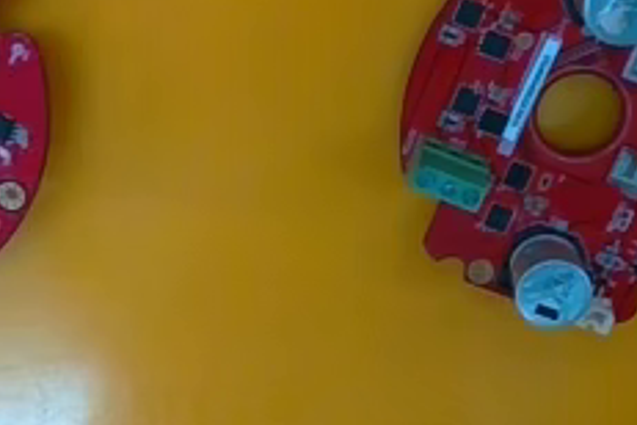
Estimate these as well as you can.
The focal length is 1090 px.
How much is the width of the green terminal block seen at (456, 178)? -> 1.6 cm
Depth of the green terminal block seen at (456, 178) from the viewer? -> 22.5 cm
